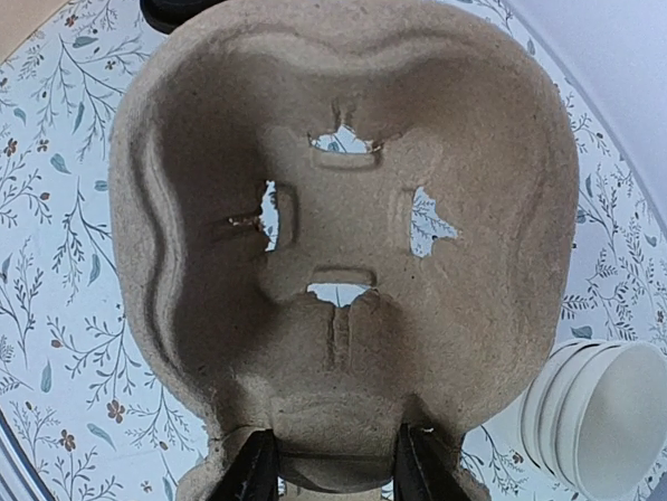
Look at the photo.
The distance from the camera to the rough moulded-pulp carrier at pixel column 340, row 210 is 11.4 centimetres.
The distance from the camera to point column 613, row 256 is 33.3 centimetres.
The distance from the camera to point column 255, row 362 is 9.8 centimetres.
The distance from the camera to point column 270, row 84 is 8.1 centimetres.
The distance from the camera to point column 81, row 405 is 25.2 centimetres.
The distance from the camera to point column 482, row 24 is 6.4 centimetres.
